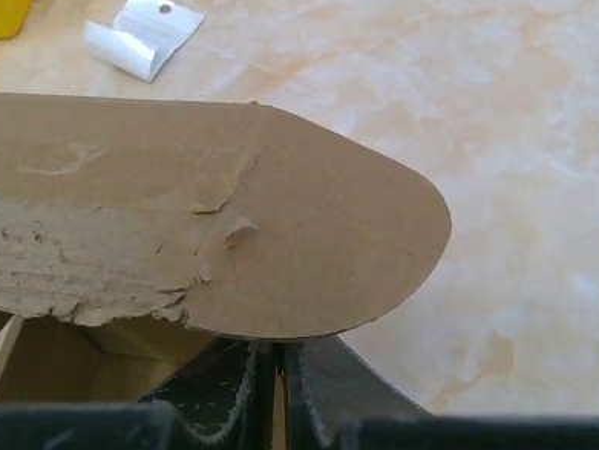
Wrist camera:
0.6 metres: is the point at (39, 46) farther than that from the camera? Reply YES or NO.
NO.
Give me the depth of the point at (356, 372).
0.090 metres.
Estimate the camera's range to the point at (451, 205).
0.300 metres.
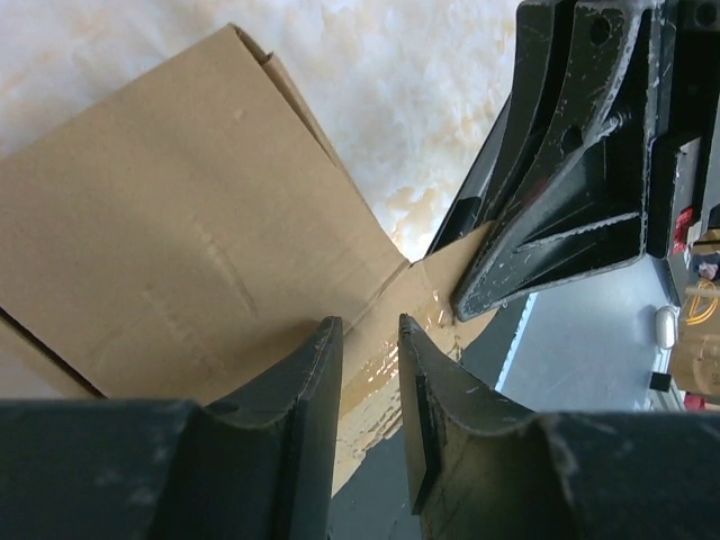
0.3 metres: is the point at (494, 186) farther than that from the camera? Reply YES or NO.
NO.
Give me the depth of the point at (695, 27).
0.127 metres.
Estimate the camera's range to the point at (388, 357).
0.169 metres.
